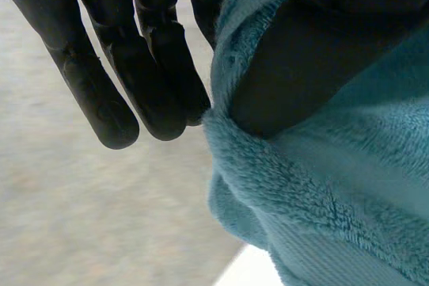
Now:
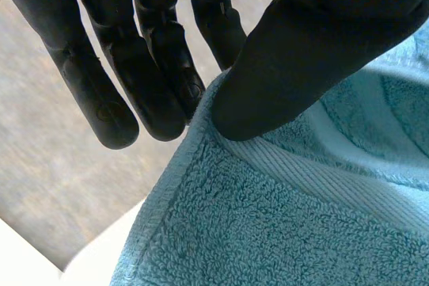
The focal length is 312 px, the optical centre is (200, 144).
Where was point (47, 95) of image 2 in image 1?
[30, 272]
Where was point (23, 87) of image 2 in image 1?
[4, 269]
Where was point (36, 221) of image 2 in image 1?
out of view
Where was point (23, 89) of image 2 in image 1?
[4, 271]
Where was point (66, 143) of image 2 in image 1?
out of view
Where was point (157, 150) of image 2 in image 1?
out of view
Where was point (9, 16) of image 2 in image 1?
out of view
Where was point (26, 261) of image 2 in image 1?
out of view
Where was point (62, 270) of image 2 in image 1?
out of view
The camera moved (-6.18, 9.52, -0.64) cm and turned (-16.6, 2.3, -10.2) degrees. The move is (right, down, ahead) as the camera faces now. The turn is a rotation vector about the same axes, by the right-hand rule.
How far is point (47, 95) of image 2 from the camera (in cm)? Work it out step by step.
Same point in image 1: (30, 272)
Lens distortion: small
With the camera's turn undone = (30, 272) rotated by (16.6, -2.3, 10.2) degrees = (12, 146)
Disparity in y = 146 - 95 = 51 px
Pixels from centre = 146 - 144 = 2 px
Depth = (focal length * move down - pixels from centre * move ahead) / disparity = (312 * 9.52 - 2 * (-0.64)) / 51 = (2970.24 - (-1.28)) / 51 = 2971.52 / 51 = 58.3 cm
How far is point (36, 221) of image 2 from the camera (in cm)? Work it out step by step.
Same point in image 1: out of view, so can't triangulate
Estimated depth ~ 61.4 cm
